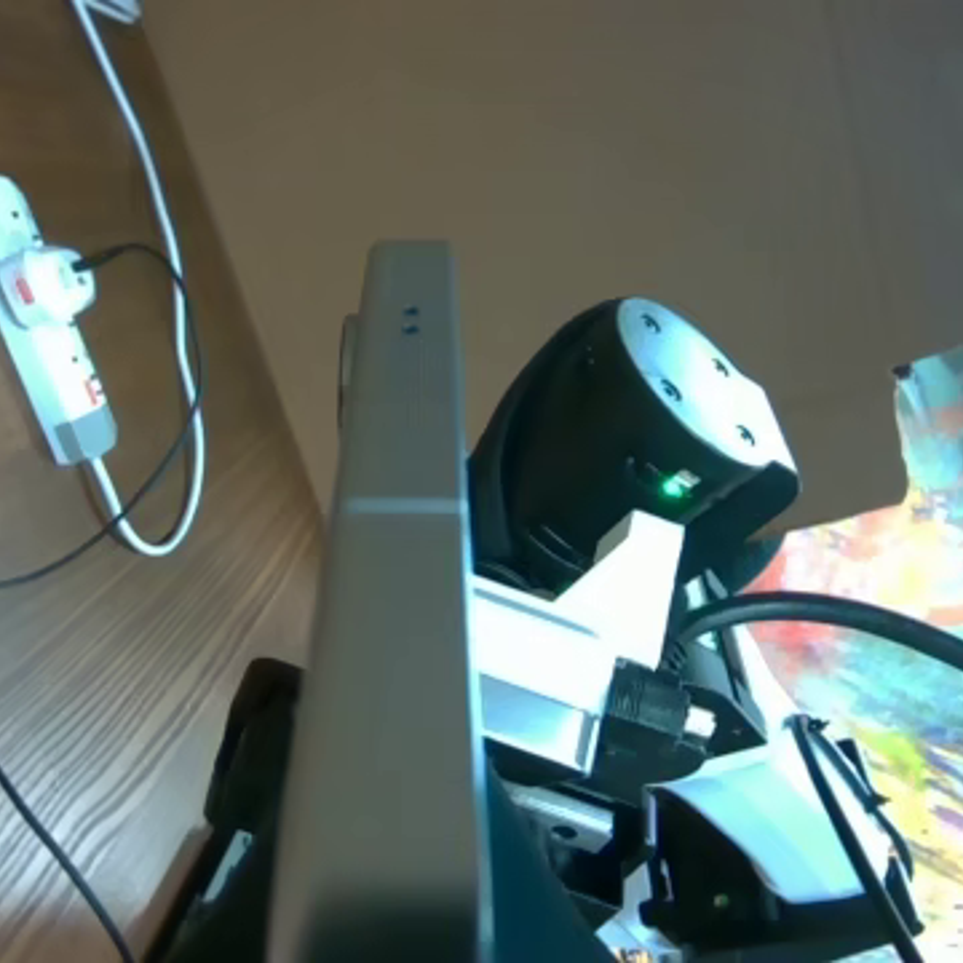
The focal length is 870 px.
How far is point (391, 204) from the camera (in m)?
0.93
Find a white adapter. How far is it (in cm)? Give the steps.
Pixel: (12, 258)
Edge pixels: (0, 332), (91, 293)
Size in the image = √((91 − 0)² + (332 − 293)²) = 99 px
Physical size ≈ 6.7 cm
Depth = focal length × physical size / size in the image = 870 × 6.7 / 99 = 58.9 cm
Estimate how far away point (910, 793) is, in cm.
276.9
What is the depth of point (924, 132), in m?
0.81
